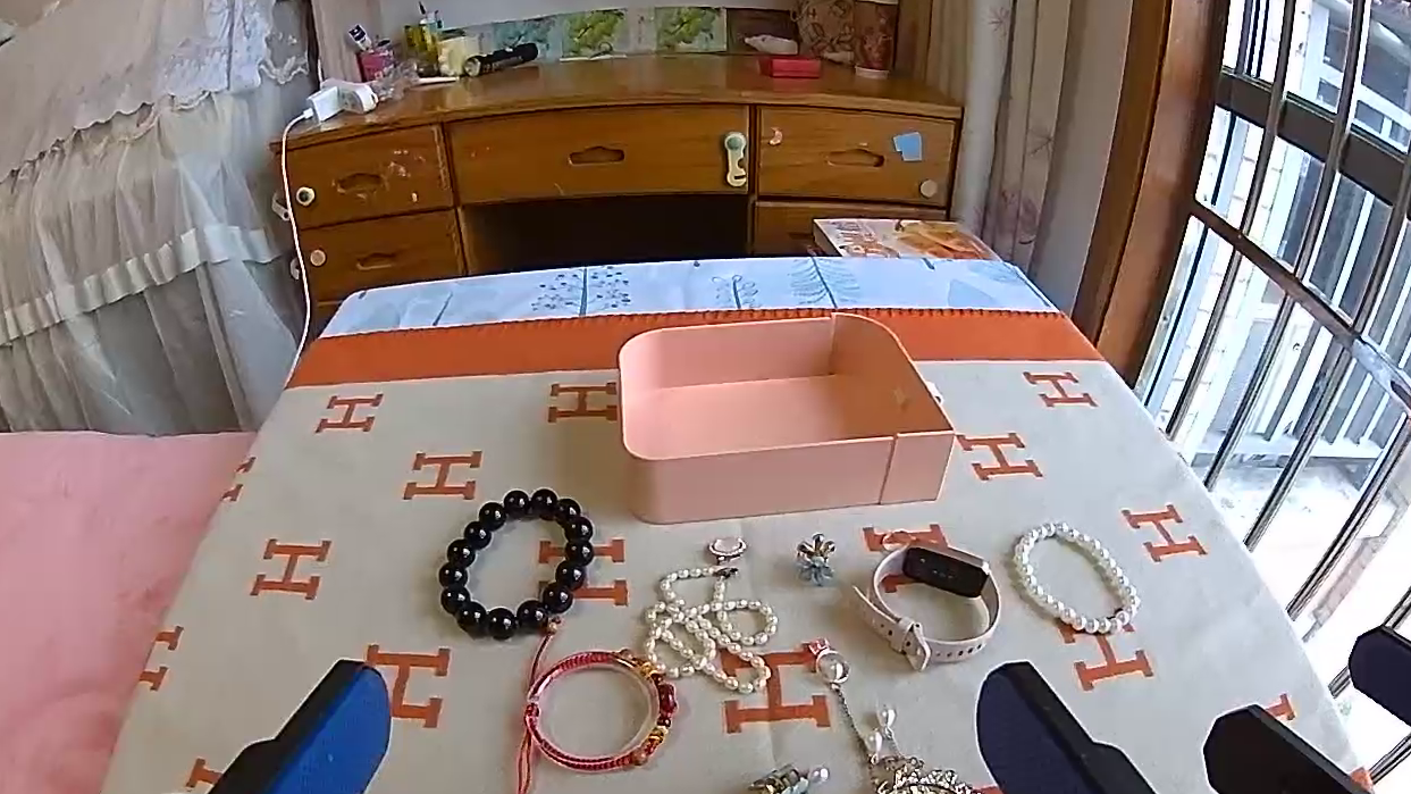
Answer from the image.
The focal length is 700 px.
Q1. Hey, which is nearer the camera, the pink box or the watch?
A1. The watch.

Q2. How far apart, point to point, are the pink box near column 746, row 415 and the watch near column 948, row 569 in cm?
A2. 17.3 centimetres.

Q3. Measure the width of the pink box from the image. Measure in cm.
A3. 19.3 centimetres.

